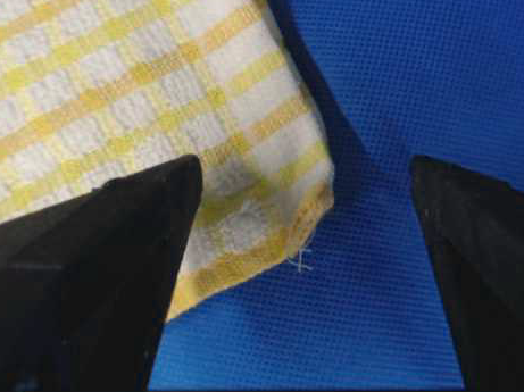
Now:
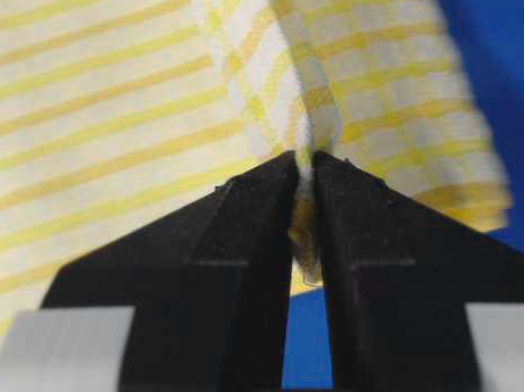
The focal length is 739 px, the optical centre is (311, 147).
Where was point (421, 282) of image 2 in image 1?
on the gripper
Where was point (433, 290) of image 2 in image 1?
on the gripper
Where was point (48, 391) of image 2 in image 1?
out of view
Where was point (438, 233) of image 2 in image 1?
on the gripper
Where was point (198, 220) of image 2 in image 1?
on the gripper
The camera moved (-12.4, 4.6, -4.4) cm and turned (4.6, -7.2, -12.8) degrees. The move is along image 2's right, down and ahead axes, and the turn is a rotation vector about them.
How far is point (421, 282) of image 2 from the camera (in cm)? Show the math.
Same point in image 1: it moves with the camera, so can't triangulate
Estimated depth ≈ 8.4 cm
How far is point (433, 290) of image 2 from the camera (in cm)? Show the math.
Same point in image 1: it moves with the camera, so can't triangulate
Estimated depth ≈ 8.2 cm
